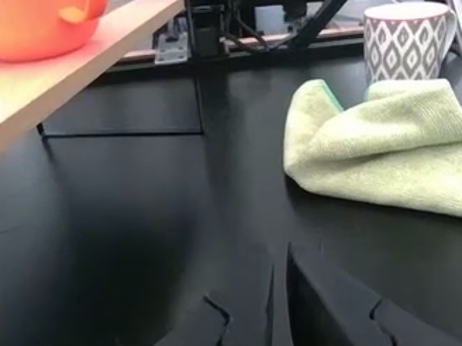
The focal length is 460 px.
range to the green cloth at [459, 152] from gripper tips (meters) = 0.31
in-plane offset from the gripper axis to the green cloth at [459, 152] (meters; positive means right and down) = [0.17, 0.04]
